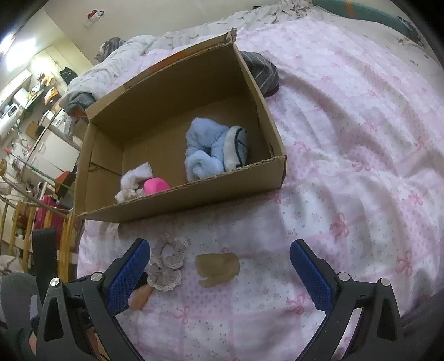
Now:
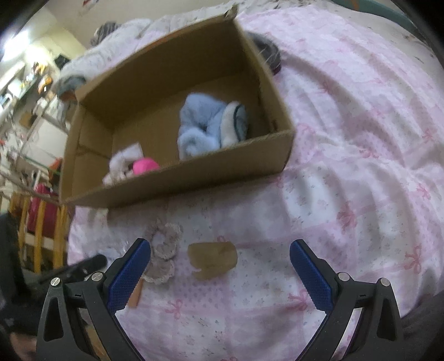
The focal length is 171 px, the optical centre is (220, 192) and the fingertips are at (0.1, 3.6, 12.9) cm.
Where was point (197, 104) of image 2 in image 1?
[202, 128]
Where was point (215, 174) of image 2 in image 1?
[219, 193]
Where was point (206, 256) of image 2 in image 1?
[211, 266]
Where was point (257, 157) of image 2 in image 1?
[256, 177]
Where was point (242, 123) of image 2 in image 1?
[243, 146]
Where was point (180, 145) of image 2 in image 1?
[187, 166]
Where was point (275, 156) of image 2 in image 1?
[272, 176]
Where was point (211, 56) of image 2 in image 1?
[214, 80]
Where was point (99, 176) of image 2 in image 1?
[112, 193]
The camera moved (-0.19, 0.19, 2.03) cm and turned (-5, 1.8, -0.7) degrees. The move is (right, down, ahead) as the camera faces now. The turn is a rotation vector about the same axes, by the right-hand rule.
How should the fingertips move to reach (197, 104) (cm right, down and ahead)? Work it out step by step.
Same point in image 1: (202, 128)
Lens distortion: too large to triangulate
Estimated depth ≈ 17.6 cm
Right of the camera ≈ -2.7 cm
Down from the camera ≈ -10.0 cm
From the fingertips = (right, down, depth) - fingertips = (-2.7, -10.0, 17.6) - (0.1, 3.6, 12.9) = (-2.8, -13.6, 4.7) cm
Between the fingers? no
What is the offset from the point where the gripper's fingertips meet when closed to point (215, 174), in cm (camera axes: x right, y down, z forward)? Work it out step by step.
Same point in image 1: (219, 193)
Lens distortion: small
With the camera's turn undone = (219, 193) rotated by (5, -1.8, 0.7) degrees = (214, 178)
Shift in y = 178 - 174 = 4 px, too small to triangulate
Estimated depth ≈ 14.4 cm
Right of the camera = (x - centre x) · depth / focal length = (215 - 220) · 14.4 / 171 = -0.4 cm
Down from the camera = (y - centre y) · depth / focal length = (174 - 192) · 14.4 / 171 = -1.5 cm
From the fingertips = (right, down, depth) - fingertips = (-0.4, -1.5, 14.4) - (0.1, 3.6, 12.9) = (-0.5, -5.1, 1.5) cm
Between the fingers? no
